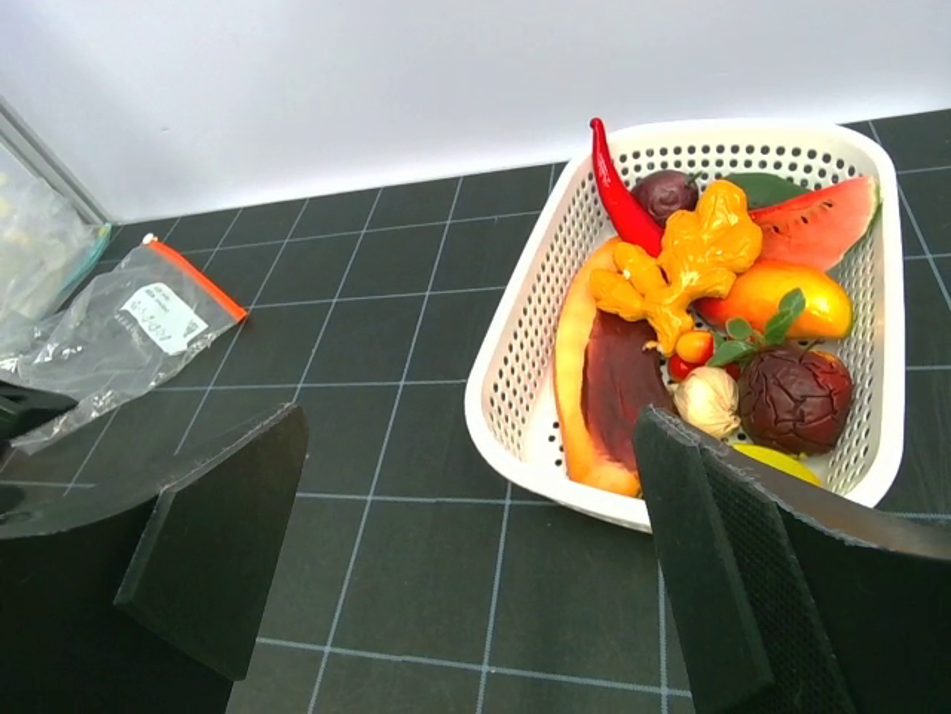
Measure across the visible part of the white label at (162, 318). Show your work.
True size ≈ 5.0 cm
Endpoints: (147, 334), (180, 301)
Size in pixels = √((180 - 147)² + (334 - 301)²) = 47 px
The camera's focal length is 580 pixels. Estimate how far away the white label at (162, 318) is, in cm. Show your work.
Distance = focal length × true size / size in pixels = 580 × 5.0 / 47 = 61.7 cm
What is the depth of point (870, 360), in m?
0.335
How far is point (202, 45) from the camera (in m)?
0.628
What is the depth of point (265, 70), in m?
0.640
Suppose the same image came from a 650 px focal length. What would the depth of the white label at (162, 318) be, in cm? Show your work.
Distance = focal length × true size / size in pixels = 650 × 5.0 / 47 = 69.1 cm
